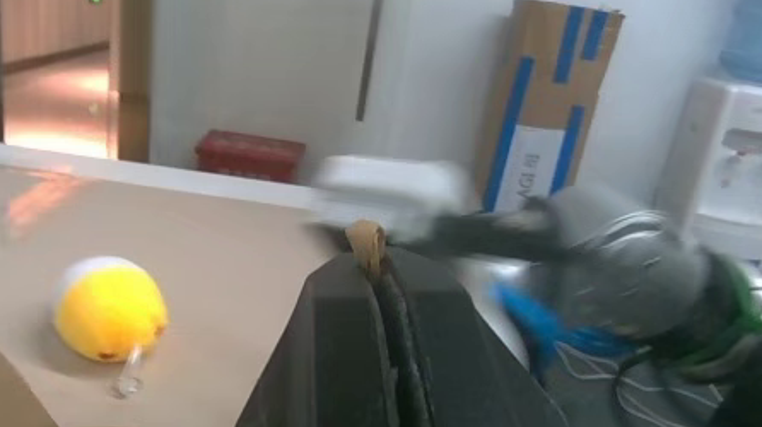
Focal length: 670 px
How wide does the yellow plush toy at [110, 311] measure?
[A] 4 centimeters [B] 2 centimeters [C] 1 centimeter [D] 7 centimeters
[D]
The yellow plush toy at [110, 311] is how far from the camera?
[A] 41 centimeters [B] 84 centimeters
[A]
